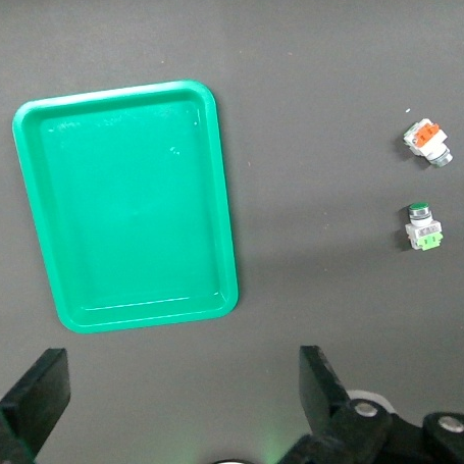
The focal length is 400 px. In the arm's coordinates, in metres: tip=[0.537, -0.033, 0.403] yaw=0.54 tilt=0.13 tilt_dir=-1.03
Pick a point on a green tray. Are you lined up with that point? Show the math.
Green tray: at (123, 177)
Going straight down, the gripper lands at: (202, 205)
Gap right in the image: about -0.108 m
Gap up in the image: about 0.041 m
Image right, in the arm's axes = (cos(yaw), sin(yaw)) = (cos(0.54), sin(0.54)) = (0.858, 0.514)
Image up, in the arm's axes = (-sin(yaw), cos(yaw)) = (-0.514, 0.858)
Move = gap right * image right + gap up * image up = -0.108 * (0.858, 0.514) + 0.041 * (-0.514, 0.858) = (-0.114, -0.020) m
Target = tip + move = (0.537, -0.033) + (-0.114, -0.020) = (0.423, -0.053) m
Distance to move = sqrt((-0.114)^2 + (-0.020)^2) = 0.116 m
Lined up (within 0.02 m)? 0.116 >= 0.02, so no
